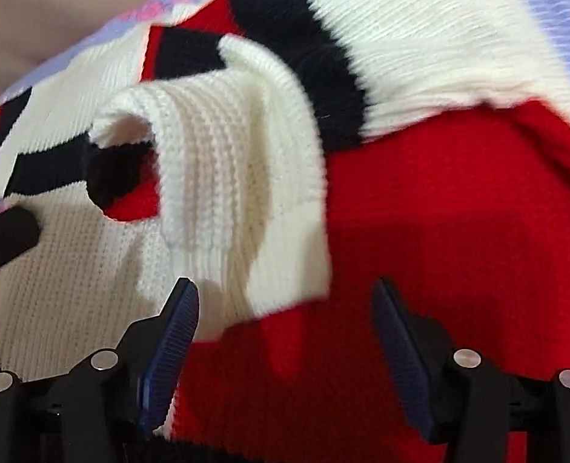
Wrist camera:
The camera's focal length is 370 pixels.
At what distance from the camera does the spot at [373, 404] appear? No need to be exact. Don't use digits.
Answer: Eleven centimetres
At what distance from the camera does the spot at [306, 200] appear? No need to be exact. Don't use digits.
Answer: Fifteen centimetres
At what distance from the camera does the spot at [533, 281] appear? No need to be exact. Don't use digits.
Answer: Eleven centimetres
